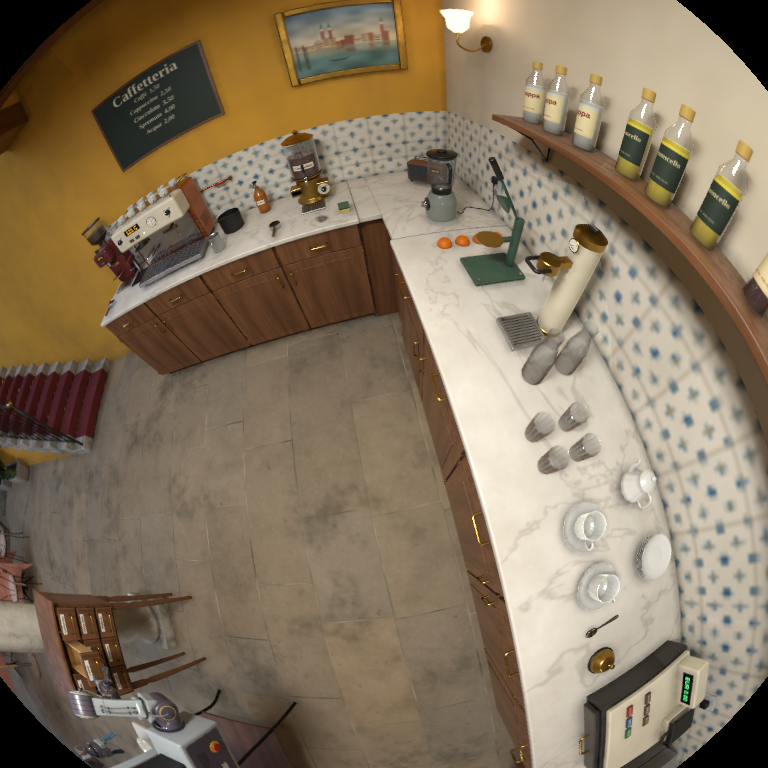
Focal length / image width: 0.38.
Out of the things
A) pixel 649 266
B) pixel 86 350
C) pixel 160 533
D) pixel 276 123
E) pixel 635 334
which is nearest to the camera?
pixel 649 266

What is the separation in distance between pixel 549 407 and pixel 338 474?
49.83 inches

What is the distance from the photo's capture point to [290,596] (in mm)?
1338

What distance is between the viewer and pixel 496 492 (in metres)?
0.721

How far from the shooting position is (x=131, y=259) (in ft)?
4.607

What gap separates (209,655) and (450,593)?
1720 mm

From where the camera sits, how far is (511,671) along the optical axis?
578mm

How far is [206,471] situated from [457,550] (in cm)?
174.1

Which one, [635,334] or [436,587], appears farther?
[436,587]

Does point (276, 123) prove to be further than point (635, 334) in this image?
Yes

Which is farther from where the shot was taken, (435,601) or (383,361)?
(383,361)

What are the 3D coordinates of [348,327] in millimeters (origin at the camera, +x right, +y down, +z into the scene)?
(-272, -433, 2191)

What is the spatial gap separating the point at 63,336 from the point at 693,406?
477.4cm

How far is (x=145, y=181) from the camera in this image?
1.164 m

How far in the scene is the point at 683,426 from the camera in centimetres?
51.7

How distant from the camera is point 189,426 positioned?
193.3cm

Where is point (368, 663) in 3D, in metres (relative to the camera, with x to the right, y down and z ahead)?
(-0.088, 1.589, 1.109)

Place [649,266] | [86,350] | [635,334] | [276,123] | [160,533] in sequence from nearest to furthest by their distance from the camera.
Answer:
[649,266] → [635,334] → [276,123] → [160,533] → [86,350]

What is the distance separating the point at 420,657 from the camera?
3.633 feet

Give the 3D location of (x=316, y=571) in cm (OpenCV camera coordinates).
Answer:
(-39.0, 108.3, 141.0)

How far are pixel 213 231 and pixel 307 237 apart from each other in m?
0.849

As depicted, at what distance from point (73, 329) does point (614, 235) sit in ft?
14.197

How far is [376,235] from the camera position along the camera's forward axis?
156.4 cm
